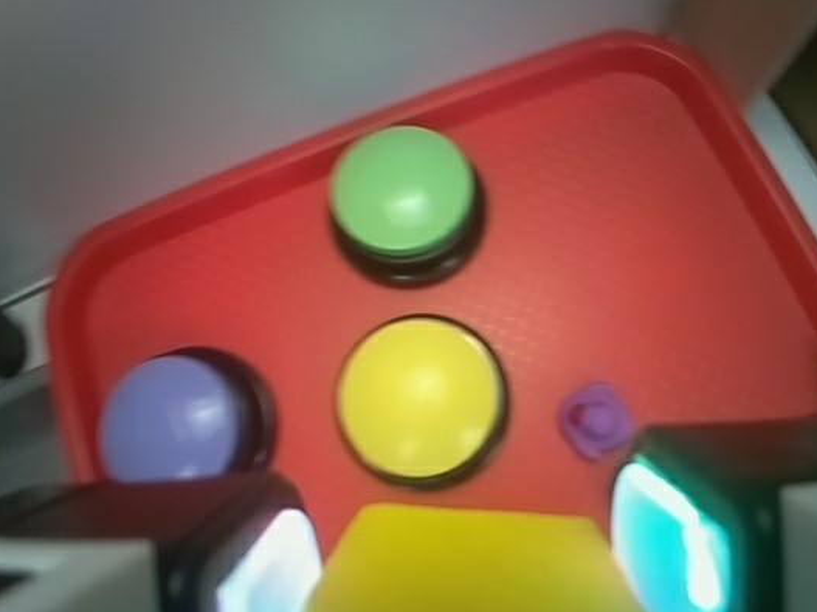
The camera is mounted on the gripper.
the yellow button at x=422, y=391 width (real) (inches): 3.0
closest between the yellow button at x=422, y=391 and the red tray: yellow button
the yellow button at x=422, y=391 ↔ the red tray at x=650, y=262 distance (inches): 5.7
